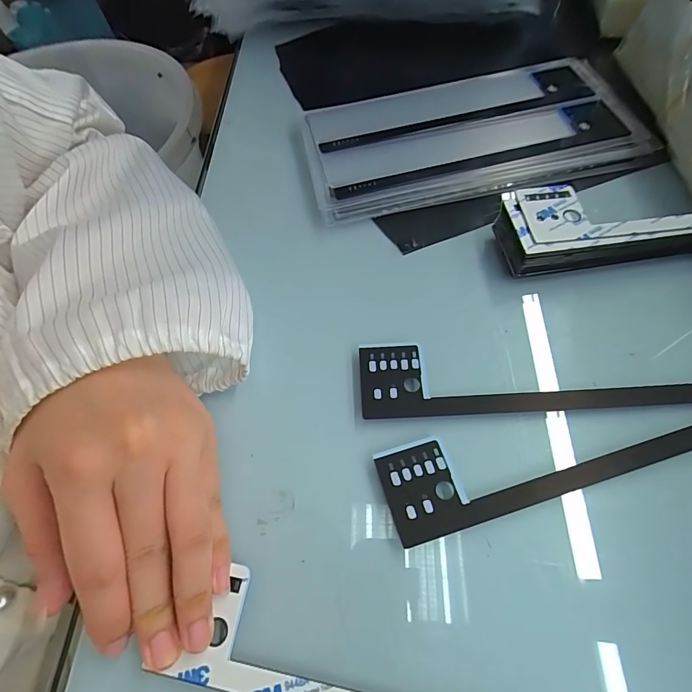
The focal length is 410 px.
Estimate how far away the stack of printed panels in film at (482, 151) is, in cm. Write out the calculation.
Endpoints: (309, 169), (627, 107)
True size ≈ 24.8 cm
Size in the image = √((627 - 309)² + (169 - 107)²) = 324 px
Depth = focal length · true size / size in the image = 410 · 24.8 / 324 = 31.4 cm
